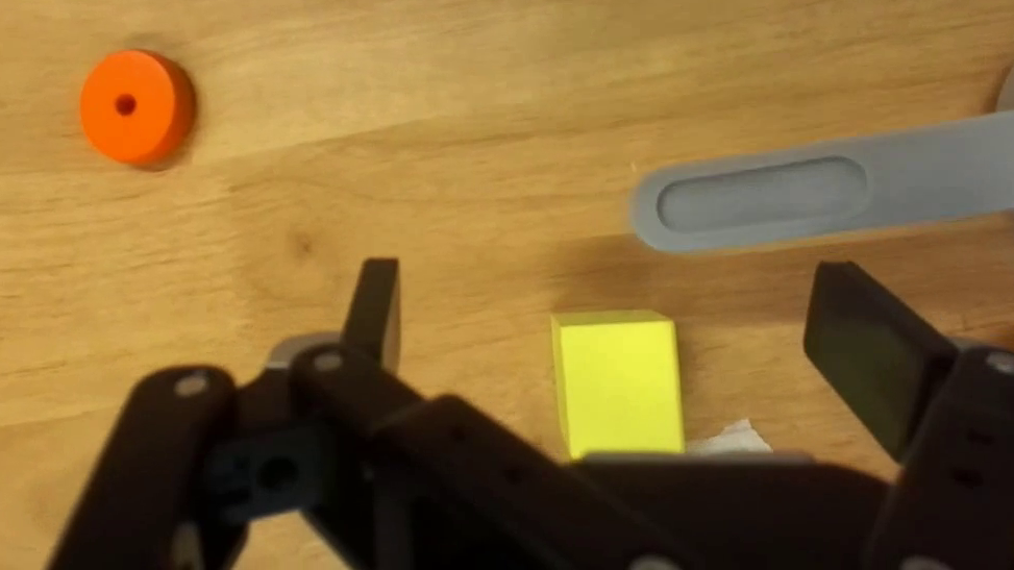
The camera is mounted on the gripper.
The physical width of the orange disc @ (139, 89) comes out to 3.8 centimeters.
